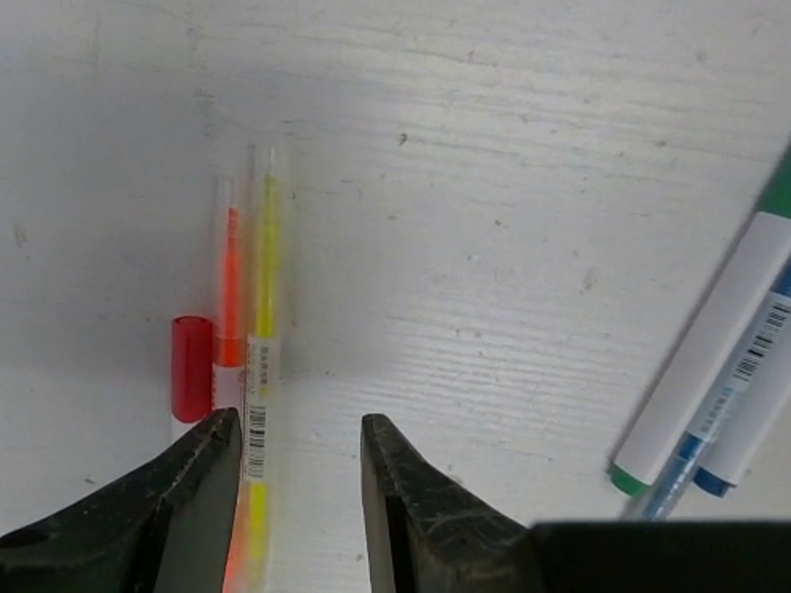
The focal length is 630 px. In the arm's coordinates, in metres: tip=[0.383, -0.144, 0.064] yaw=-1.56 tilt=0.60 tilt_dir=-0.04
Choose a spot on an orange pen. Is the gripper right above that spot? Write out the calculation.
Orange pen: pixel (228, 286)
Where the gripper would land: (299, 366)
Offset right in the picture ≈ -0.021 m
Offset up in the picture ≈ 0.025 m
Picture right, in the arm's axes = (cos(yaw), sin(yaw)) = (cos(-1.56), sin(-1.56)) = (0.011, -1.000)
Picture up, in the arm's axes = (-sin(yaw), cos(yaw)) = (1.000, 0.011)
Move = offset right × picture right + offset up × picture up = -0.021 × (0.011, -1.000) + 0.025 × (1.000, 0.011) = (0.025, 0.021) m
New position = tip + move = (0.383, -0.144) + (0.025, 0.021) = (0.408, -0.123) m
Length of the move = √(0.025² + 0.021²) = 0.033 m
Lined up (within 0.02 m)? 0.033 ≥ 0.02, so no
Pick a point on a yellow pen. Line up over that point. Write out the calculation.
Yellow pen: pixel (258, 343)
Where the gripper would land: (299, 366)
Offset right in the picture ≈ -0.012 m
Offset up in the picture ≈ 0.008 m
Picture right, in the arm's axes = (cos(yaw), sin(yaw)) = (cos(-1.56), sin(-1.56)) = (0.011, -1.000)
Picture up, in the arm's axes = (-sin(yaw), cos(yaw)) = (1.000, 0.011)
Move = offset right × picture right + offset up × picture up = -0.012 × (0.011, -1.000) + 0.008 × (1.000, 0.011) = (0.008, 0.012) m
New position = tip + move = (0.383, -0.144) + (0.008, 0.012) = (0.391, -0.132) m
Length of the move = √(0.008² + 0.012²) = 0.014 m
Lined up before the move (within 0.02 m)? 0.014 < 0.02, so yes
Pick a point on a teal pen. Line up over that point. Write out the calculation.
Teal pen: pixel (724, 294)
Where the gripper would land: (299, 366)
Offset right in the picture ≈ 0.124 m
Offset up in the picture ≈ 0.024 m
Picture right, in the arm's axes = (cos(yaw), sin(yaw)) = (cos(-1.56), sin(-1.56)) = (0.011, -1.000)
Picture up, in the arm's axes = (-sin(yaw), cos(yaw)) = (1.000, 0.011)
Move = offset right × picture right + offset up × picture up = 0.124 × (0.011, -1.000) + 0.024 × (1.000, 0.011) = (0.025, -0.124) m
New position = tip + move = (0.383, -0.144) + (0.025, -0.124) = (0.408, -0.268) m
Length of the move = √(0.025² + (-0.124)²) = 0.126 m
Lined up before the move (within 0.02 m)? 0.126 ≥ 0.02, so no
